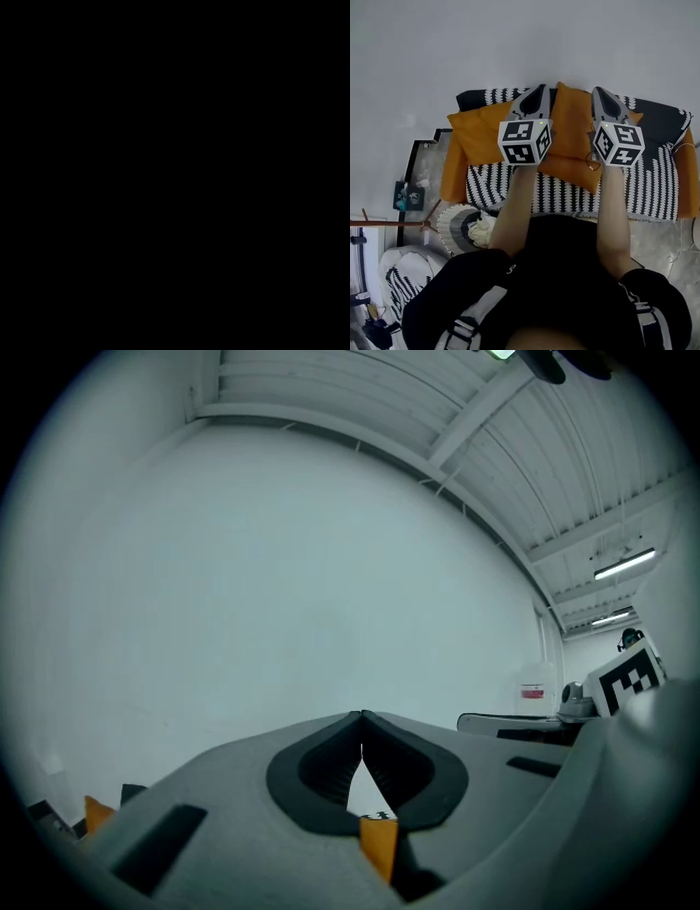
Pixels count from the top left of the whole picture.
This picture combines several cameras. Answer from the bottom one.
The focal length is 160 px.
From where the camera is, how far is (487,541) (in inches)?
50.38

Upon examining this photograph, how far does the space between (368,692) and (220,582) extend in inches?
22.89

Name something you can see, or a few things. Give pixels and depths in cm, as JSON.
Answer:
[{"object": "bare white wall", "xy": [327, 568], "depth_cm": 55.5}]

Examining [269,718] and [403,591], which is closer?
[269,718]

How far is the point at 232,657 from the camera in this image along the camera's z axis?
1.271 feet

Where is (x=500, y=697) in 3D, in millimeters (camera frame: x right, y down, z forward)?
(944, 436, 814)

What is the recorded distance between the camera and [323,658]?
0.481 meters

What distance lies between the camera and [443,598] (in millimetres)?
754

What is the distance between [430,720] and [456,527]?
1348mm

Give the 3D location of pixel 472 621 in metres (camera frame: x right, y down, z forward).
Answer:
(0.676, -0.047, 0.820)

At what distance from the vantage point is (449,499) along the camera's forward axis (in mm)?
1133

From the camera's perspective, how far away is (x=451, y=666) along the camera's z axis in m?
0.675

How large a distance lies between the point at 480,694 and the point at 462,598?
543 millimetres

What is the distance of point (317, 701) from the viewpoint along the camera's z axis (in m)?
0.447

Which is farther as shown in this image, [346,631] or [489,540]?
[489,540]

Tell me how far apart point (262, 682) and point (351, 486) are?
1.003m

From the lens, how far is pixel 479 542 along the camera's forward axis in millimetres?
1161

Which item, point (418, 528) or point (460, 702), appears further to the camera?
point (418, 528)
